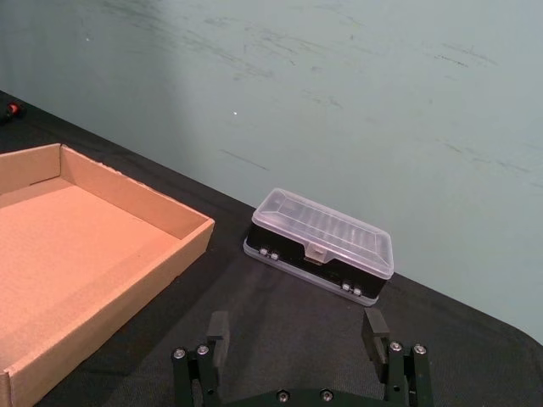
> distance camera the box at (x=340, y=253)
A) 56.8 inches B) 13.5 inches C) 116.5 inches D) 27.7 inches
B) 13.5 inches
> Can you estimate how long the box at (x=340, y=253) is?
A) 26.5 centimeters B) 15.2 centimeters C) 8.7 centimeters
B) 15.2 centimeters
